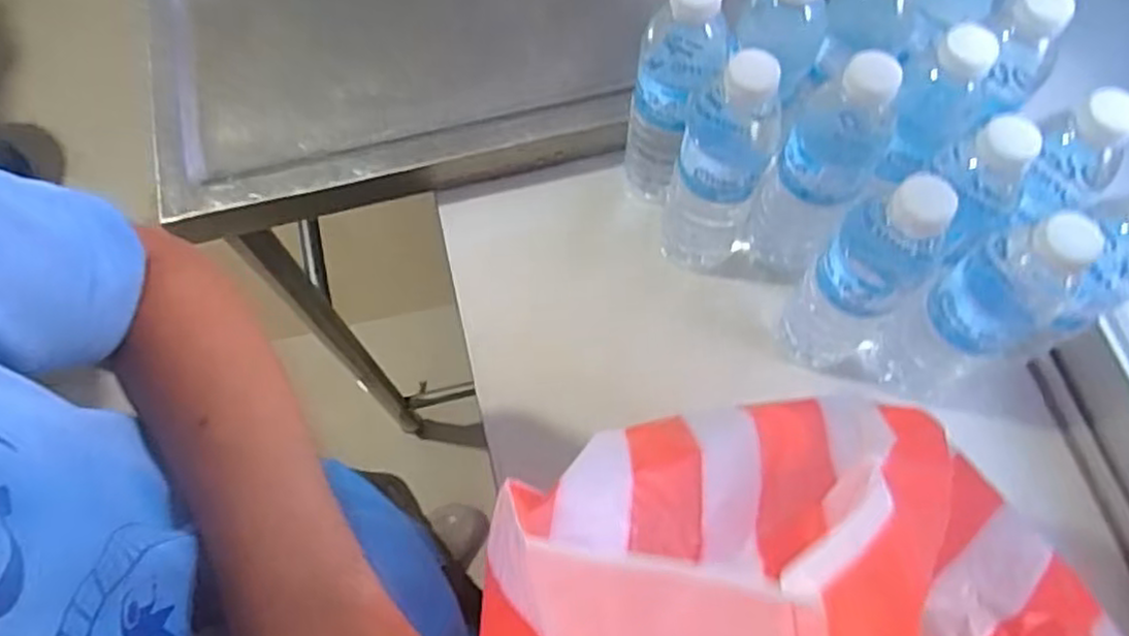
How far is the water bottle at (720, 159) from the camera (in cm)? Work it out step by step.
Edge pixels: (755, 49), (695, 269)
Actual size ≈ 16.3 cm
Size in the image = √((755 − 695)² + (269 − 49)²) = 228 px
Focal length ≈ 740 px
Depth = focal length × actual size ÷ size in the image = 740 × 16.3 ÷ 228 = 52.9 cm
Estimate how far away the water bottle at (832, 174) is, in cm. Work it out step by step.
Edge pixels: (890, 54), (756, 264)
Actual size ≈ 17.6 cm
Size in the image = √((890 − 756)² + (264 − 54)²) = 249 px
Depth = focal length × actual size ÷ size in the image = 740 × 17.6 ÷ 249 = 52.3 cm
